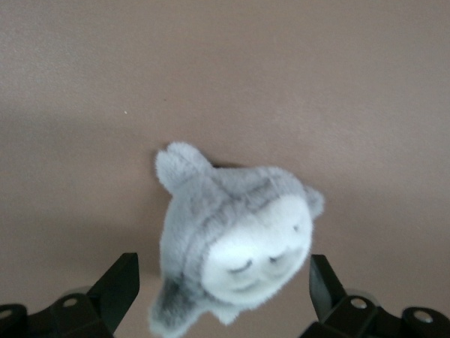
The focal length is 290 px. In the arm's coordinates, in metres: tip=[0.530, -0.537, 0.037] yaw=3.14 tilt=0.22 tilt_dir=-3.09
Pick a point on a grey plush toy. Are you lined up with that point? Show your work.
Grey plush toy: pixel (235, 240)
Spot straight below the gripper: (224, 271)
Gap right in the image ~ 0.003 m
Gap up in the image ~ 0.026 m
Image right, in the arm's axes = (cos(yaw), sin(yaw)) = (cos(3.14), sin(3.14)) = (-1.000, 0.002)
Image up, in the arm's axes = (-sin(yaw), cos(yaw)) = (-0.002, -1.000)
Move = gap right * image right + gap up * image up = 0.003 * (-1.000, 0.002) + 0.026 * (-0.002, -1.000) = (-0.003, -0.026) m
New position = tip + move = (0.530, -0.537) + (-0.003, -0.026) = (0.527, -0.563) m
Distance to move = sqrt((-0.003)**2 + (-0.026)**2) = 0.026 m
Lined up (within 0.02 m)? 0.026 >= 0.02, so no
